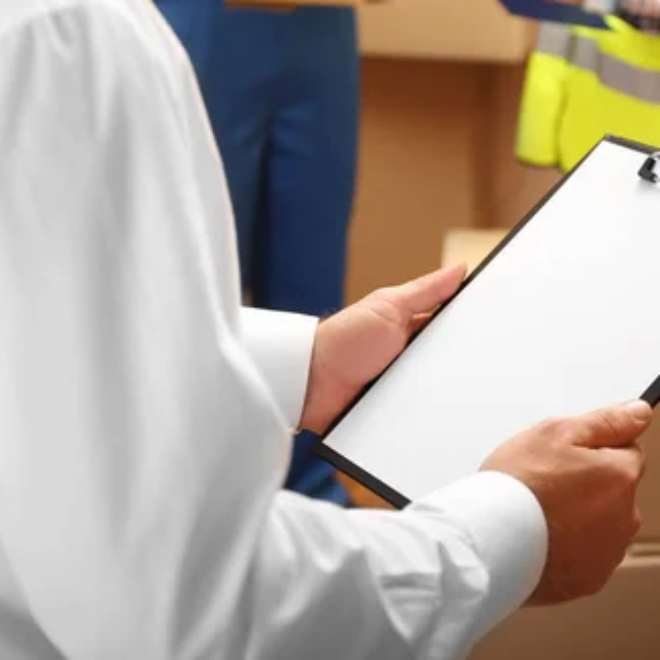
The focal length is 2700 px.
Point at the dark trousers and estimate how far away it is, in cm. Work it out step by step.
Pixel: (282, 158)
Edges: (262, 13), (339, 503)
Size in pixels = √((339 − 262)² + (503 − 13)²) = 496 px
True size ≈ 74.9 cm
Depth = focal length × true size / size in pixels = 2700 × 74.9 / 496 = 407.7 cm
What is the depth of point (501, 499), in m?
2.391
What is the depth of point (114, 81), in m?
2.126
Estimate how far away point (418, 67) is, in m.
4.609
